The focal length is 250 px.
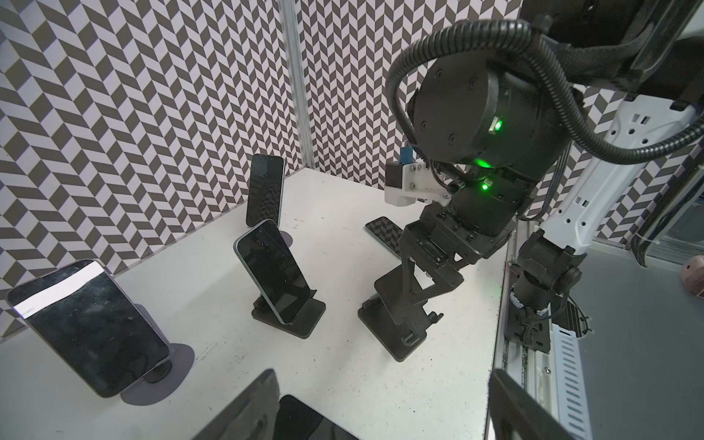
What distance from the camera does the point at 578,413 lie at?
34.9 centimetres

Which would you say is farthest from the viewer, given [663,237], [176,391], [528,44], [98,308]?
[663,237]

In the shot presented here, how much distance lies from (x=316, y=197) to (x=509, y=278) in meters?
0.549

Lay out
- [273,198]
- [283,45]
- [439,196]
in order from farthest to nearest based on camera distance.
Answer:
[283,45] > [273,198] > [439,196]

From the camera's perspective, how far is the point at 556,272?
0.397 meters

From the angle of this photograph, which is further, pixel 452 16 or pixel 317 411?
pixel 452 16

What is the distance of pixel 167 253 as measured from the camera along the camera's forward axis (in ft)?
1.774

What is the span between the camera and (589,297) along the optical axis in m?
0.505

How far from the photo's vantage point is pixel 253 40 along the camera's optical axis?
2.068 ft

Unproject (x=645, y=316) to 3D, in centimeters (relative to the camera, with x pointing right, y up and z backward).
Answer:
(52.1, -13.9, -47.6)

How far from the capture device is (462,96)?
0.128 m

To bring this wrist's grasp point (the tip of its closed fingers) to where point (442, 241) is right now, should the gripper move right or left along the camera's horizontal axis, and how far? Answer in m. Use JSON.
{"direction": "right", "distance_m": 0.059}

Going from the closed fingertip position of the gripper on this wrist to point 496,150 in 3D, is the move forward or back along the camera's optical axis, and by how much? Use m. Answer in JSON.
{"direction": "forward", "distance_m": 0.046}

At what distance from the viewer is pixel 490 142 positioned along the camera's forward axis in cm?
13.3

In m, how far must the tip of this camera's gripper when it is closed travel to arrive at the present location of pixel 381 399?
0.303

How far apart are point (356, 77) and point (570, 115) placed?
700 mm

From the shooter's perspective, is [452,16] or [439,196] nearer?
[439,196]

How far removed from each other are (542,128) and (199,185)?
0.714 meters

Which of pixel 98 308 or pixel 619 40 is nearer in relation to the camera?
pixel 619 40

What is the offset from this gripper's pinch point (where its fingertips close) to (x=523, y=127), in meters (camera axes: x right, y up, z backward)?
(0.084, 0.111, -0.046)

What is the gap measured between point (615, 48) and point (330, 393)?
422 millimetres

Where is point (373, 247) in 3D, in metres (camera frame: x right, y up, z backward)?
(-0.007, -0.018, -0.585)

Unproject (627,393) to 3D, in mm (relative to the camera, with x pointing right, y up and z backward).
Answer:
(382, -219, -372)

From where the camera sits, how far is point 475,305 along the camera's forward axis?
18.84 inches

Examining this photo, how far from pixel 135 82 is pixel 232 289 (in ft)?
1.322

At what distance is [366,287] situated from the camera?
0.497 m

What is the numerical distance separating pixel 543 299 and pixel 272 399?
0.487 m
